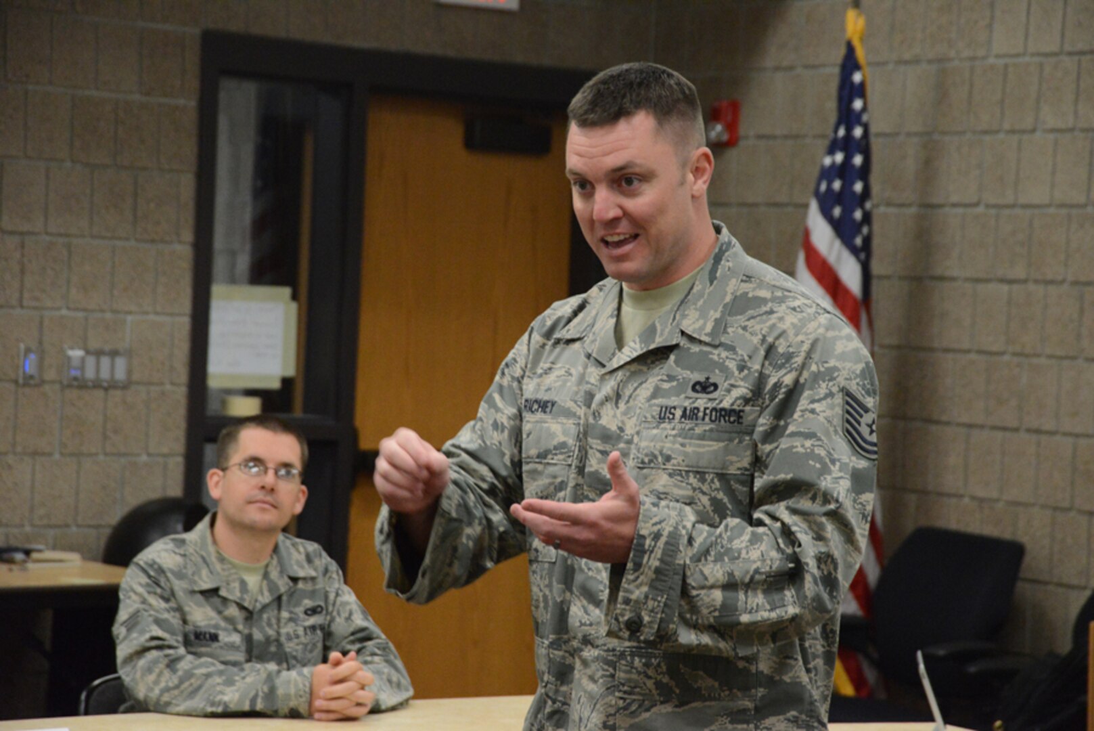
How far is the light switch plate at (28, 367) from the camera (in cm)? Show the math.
Endpoints: (23, 344), (23, 385)
Physical size ≈ 13.0 cm
Apparent size = 385 − 344 = 41 px
Focal length ≈ 2530 px
Distance = focal length × physical size / apparent size = 2530 × 13.0 / 41 = 802.2 cm
